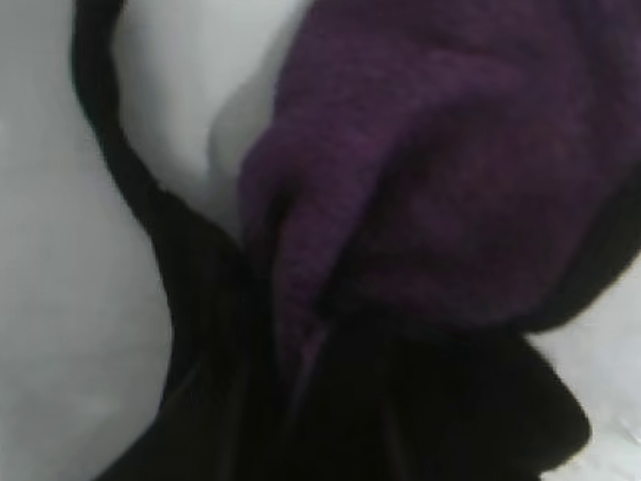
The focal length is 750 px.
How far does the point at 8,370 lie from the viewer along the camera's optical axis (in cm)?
14.0

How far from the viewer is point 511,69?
0.390 feet

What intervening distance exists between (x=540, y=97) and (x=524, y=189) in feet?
0.049

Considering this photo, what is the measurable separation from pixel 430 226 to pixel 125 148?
0.176 feet

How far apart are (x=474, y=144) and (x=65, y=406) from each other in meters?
0.087

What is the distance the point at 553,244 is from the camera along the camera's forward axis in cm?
12.4

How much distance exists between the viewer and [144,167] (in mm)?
129

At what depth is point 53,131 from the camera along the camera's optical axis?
0.427 feet

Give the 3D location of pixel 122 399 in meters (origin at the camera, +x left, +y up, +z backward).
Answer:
(0.036, -0.029, -0.139)

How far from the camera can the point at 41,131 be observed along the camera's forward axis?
13.0cm

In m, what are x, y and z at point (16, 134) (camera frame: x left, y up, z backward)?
(0.054, 0.019, -0.131)

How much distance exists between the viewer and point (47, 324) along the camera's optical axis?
0.138 metres

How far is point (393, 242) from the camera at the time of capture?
123 millimetres

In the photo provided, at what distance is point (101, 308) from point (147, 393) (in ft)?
0.057

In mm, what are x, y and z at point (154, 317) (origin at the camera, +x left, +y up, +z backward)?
(30, -14, -135)

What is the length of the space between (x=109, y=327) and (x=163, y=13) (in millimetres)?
57

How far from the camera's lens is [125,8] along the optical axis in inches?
4.91
